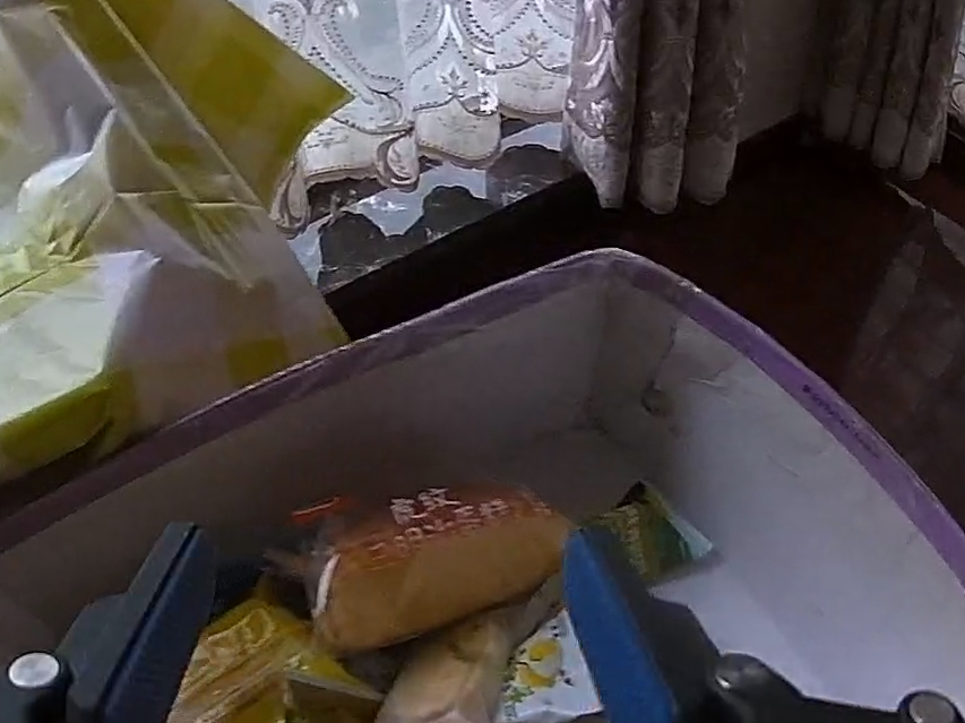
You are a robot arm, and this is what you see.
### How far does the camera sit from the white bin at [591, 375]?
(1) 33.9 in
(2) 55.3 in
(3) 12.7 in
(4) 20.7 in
3

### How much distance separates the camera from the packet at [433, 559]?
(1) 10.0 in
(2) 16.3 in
1

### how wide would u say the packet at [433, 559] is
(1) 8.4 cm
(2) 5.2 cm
2

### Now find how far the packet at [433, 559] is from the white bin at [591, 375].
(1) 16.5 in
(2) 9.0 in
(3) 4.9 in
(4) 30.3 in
3

